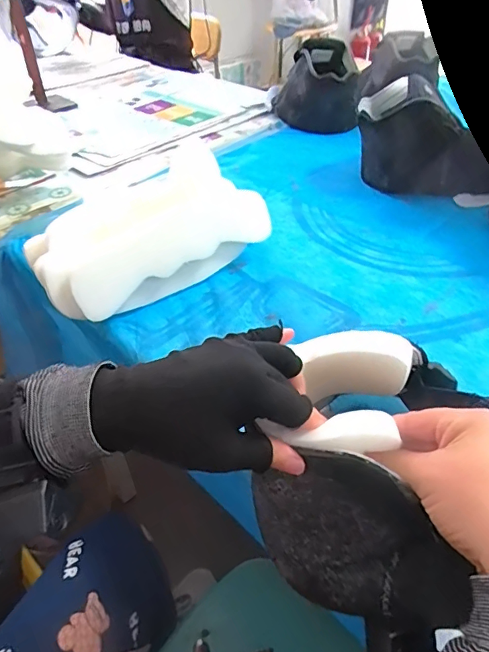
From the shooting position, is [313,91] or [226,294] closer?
[226,294]

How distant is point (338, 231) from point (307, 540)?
0.52 meters

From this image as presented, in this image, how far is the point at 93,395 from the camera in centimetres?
28.5

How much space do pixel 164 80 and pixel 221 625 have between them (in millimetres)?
1406

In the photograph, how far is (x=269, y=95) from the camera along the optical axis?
1193 mm

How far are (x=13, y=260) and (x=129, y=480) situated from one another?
0.65 m

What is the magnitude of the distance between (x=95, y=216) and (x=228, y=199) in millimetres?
177

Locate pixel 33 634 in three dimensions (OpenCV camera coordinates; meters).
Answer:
(-0.220, 0.321, 0.496)

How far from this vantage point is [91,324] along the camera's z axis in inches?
21.99

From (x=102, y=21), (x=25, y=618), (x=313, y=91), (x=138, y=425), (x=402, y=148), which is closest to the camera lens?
(x=138, y=425)

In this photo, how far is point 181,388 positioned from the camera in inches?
11.59

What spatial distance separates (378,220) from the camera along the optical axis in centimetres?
76.1

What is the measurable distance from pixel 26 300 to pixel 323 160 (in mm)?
611

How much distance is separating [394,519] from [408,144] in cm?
64.6

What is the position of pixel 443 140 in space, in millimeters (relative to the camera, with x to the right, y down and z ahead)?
(320, -299, 766)

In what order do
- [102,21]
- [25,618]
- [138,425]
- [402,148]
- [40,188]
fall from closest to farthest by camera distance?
1. [138,425]
2. [25,618]
3. [402,148]
4. [40,188]
5. [102,21]

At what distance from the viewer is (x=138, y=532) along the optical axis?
64.2cm

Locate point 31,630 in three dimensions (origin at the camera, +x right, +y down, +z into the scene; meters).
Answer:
(-0.223, 0.319, 0.500)

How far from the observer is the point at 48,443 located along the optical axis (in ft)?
0.92

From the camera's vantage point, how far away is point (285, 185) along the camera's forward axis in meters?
0.85

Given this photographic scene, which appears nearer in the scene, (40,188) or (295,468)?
(295,468)

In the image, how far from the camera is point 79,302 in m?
0.55
